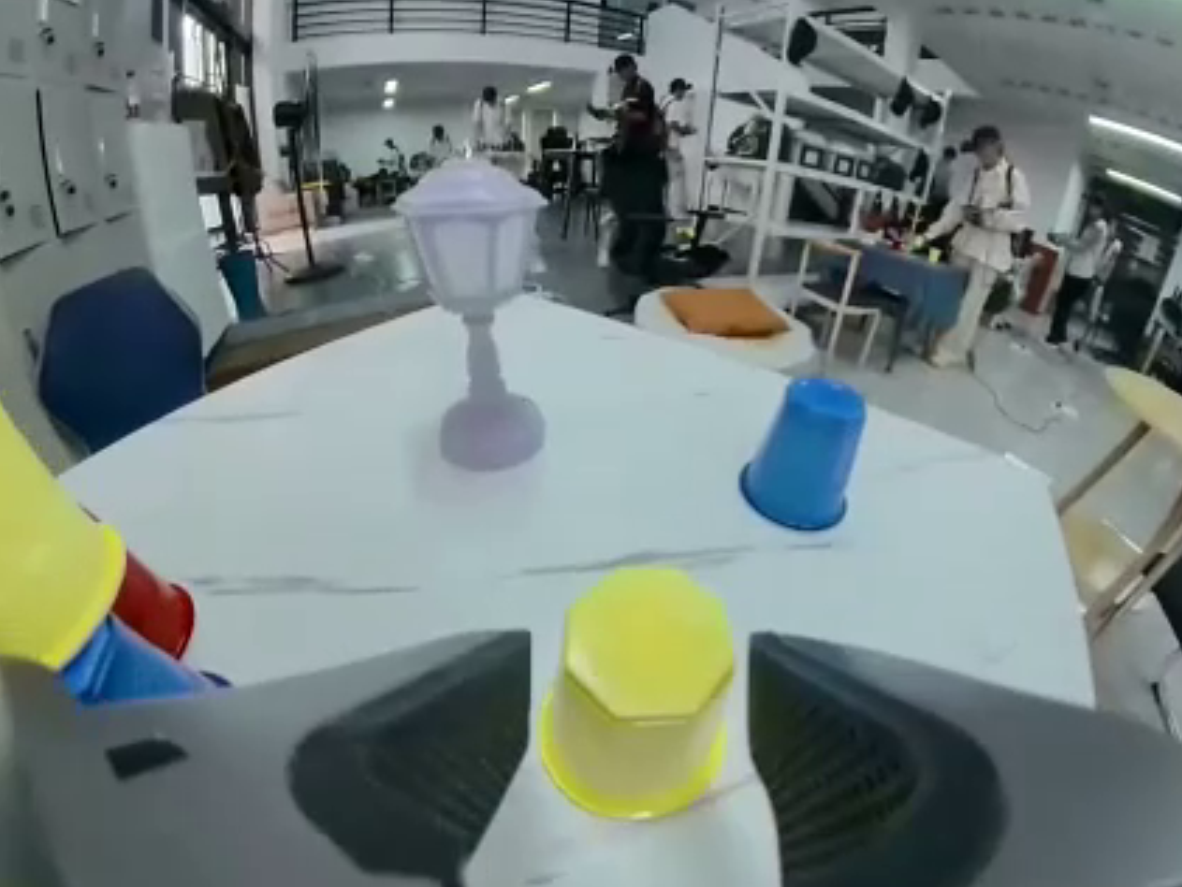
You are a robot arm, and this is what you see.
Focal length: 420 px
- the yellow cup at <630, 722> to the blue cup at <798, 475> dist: 17.5 cm
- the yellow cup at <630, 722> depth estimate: 10.6 cm
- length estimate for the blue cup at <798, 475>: 9.0 cm
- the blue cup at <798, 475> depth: 24.0 cm
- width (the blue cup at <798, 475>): 5.1 cm
